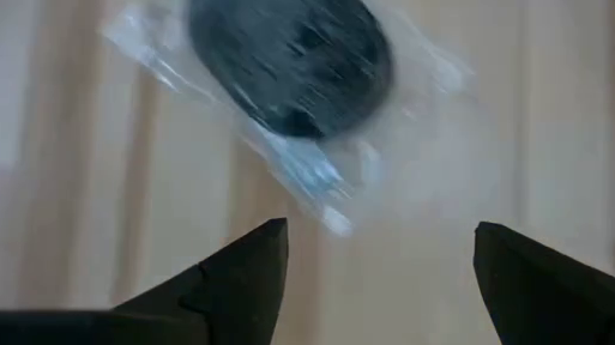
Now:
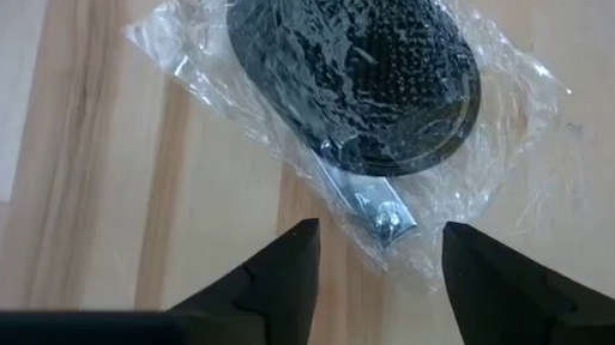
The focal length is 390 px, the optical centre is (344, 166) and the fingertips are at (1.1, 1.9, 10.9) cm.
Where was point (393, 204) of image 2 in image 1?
[323, 163]
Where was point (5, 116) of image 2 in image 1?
[6, 107]
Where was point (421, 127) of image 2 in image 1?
[345, 102]
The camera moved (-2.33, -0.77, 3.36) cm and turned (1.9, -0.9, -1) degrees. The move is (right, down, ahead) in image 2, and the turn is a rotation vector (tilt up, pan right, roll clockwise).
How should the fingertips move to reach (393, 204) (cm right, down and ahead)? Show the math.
Match in image 1: (323, 163)
Lens distortion: small
Without the rotation = (323, 163) rotated by (-1.9, 0.9, 1) degrees = (329, 176)
Disparity in x = 329 - 393 = -64 px
Pixels from centre = 329 - 344 = -15 px
Depth = (focal length · move right - pixels from centre · move ahead) / disparity = (390 · (-2.33) - (-15) · 3.36) / (-64) = (-908.7 - (-50.4)) / (-64) = -858.3 / (-64) = 13.4 cm
Right of the camera = (x - centre x) · depth / focal length = (393 - 344) · 13.4 / 390 = 1.7 cm
Down from the camera = (y - centre y) · depth / focal length = (204 - 166) · 13.4 / 390 = 1.3 cm
From the fingertips = (right, down, depth) - fingertips = (1.7, 1.3, 13.4) - (1.1, 1.9, 10.9) = (0.6, -0.6, 2.5) cm
Is that point where the fingertips would close? no
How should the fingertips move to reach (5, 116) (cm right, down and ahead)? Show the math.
Match in image 1: (6, 107)
Lens distortion: small
Without the rotation = (6, 107) rotated by (-1.9, 0.9, 1) degrees = (19, 115)
Disparity in x = 19 - 5 = 14 px
Pixels from centre = 19 - 344 = -325 px
Depth = (focal length · move right - pixels from centre · move ahead) / disparity = (390 · (-2.33) - (-325) · 3.36) / 14 = (-908.7 - (-1092)) / 14 = 183.3 / 14 = 13.1 cm
Right of the camera ≈ -11.6 cm
Down from the camera ≈ -1.7 cm
From the fingertips = (right, down, depth) - fingertips = (-11.6, -1.7, 13.1) - (1.1, 1.9, 10.9) = (-12.7, -3.6, 2.2) cm
Is that point where the fingertips would close? no
